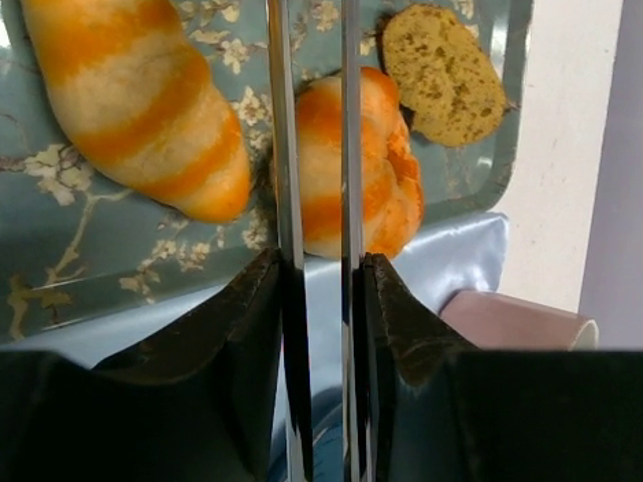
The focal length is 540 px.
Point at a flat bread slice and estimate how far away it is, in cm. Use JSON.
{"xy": [443, 73], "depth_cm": 33.8}
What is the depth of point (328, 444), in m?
0.333
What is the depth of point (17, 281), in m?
0.202
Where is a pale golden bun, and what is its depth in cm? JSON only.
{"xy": [383, 165], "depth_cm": 27.3}
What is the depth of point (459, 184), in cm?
43.6
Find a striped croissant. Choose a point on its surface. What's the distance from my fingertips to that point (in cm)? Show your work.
Where the fingertips would meet: at (325, 264), depth ≈ 14.9 cm
Striped croissant: at (130, 60), depth ≈ 18.3 cm
Forward = object depth − fingertip depth = 18.3 − 14.9 = 3.4 cm
Right of the fingertips ≈ -6.8 cm
Down from the fingertips ≈ -6.6 cm
Total distance = √(forward² + right² + down²) = √(3.4² + (-6.8)² + (-6.6)²) = 10.1 cm
